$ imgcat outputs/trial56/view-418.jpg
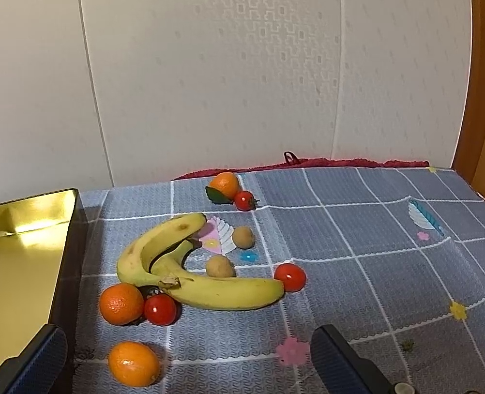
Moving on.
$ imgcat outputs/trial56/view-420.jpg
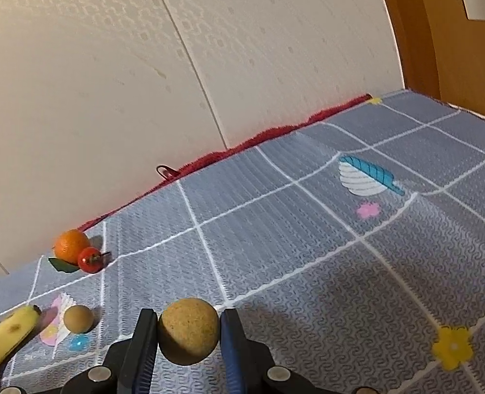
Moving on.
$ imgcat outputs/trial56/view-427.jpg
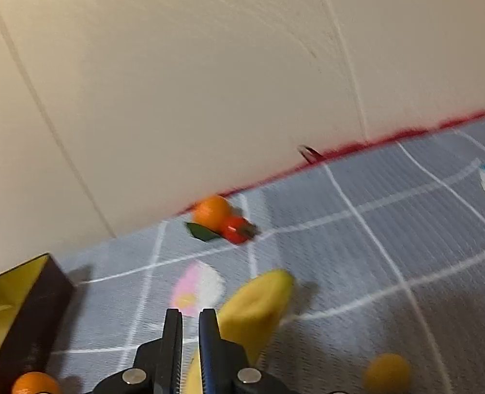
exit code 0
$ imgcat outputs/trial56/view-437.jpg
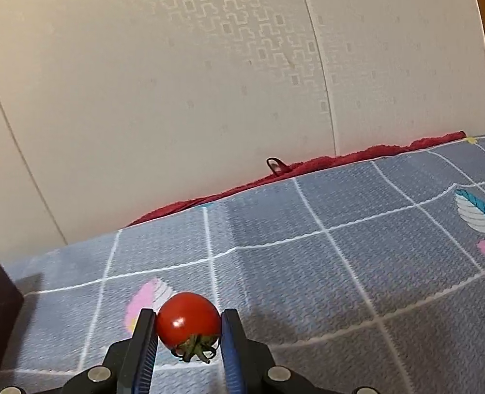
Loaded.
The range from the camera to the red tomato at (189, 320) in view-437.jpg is 10.6 cm.
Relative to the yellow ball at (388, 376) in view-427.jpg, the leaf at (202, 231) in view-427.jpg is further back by 18.3 cm.
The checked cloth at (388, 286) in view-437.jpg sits 19.1 cm from the camera.
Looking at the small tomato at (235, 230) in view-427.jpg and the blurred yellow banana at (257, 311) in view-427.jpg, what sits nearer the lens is the blurred yellow banana.
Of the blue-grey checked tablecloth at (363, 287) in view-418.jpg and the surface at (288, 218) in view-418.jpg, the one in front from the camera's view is the blue-grey checked tablecloth at (363, 287) in view-418.jpg.
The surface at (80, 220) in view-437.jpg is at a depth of 36.5 cm.
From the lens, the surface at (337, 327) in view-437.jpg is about 17.1 cm away.
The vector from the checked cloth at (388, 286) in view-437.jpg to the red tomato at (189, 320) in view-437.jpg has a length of 15.3 cm.
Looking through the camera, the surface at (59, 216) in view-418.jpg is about 35.2 cm away.
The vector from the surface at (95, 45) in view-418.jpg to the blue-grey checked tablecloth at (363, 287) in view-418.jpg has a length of 47.6 cm.
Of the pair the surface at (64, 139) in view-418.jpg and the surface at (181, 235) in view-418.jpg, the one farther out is the surface at (64, 139) in view-418.jpg.
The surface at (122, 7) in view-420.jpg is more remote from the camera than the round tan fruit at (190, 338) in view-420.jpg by 18.7 cm.
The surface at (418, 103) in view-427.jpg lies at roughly 36.5 cm from the camera.
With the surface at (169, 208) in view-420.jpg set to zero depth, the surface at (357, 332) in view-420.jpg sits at -17.9 cm.
